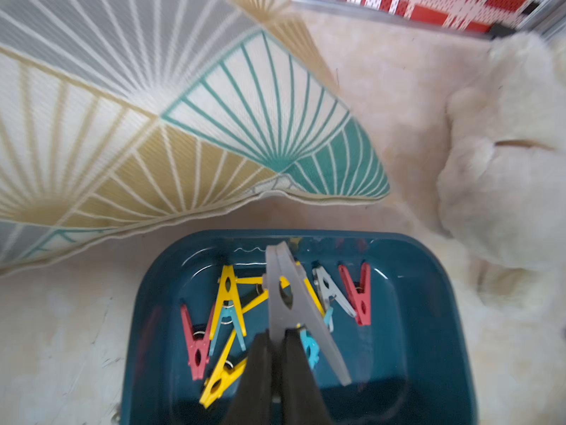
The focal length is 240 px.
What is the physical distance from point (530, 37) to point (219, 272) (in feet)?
1.316

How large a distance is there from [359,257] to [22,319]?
0.301 metres

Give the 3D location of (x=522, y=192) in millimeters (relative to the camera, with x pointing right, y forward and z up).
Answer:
(202, 209, 16)

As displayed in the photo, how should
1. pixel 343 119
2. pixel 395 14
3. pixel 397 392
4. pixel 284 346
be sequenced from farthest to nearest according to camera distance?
pixel 395 14, pixel 397 392, pixel 343 119, pixel 284 346

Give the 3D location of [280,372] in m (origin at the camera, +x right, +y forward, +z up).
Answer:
(-0.001, 0.080, -0.050)

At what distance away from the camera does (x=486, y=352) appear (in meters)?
0.269

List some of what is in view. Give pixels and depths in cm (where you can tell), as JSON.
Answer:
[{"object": "grey clothespin", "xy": [294, 305]}, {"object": "storage box", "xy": [446, 294], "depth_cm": 20.9}]

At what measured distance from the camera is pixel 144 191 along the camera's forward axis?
0.411 feet

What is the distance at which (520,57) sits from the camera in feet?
0.846

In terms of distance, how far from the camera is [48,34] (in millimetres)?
95

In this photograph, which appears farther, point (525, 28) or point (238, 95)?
point (525, 28)

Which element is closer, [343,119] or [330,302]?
[343,119]

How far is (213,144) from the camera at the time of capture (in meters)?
0.126

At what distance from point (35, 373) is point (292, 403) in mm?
239

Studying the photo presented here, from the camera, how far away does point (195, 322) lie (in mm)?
208

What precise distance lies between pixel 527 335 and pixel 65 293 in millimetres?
481

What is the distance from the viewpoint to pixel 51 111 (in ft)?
0.324

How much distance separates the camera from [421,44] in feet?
1.285
